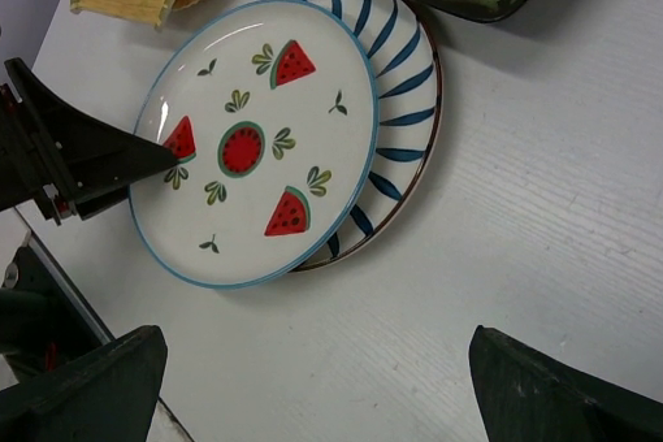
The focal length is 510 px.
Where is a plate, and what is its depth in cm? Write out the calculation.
Position in the image: (264, 111)
Opposite edges: (243, 285), (267, 0)
Apparent size = sqrt((267 - 243)^2 + (285 - 0)^2) = 286 px
Real size: about 20.7 cm
Depth = focal length * real size / apparent size = 510 * 20.7 / 286 = 36.9 cm
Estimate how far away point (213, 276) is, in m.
0.363
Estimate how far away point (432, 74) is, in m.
0.299
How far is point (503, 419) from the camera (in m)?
0.121
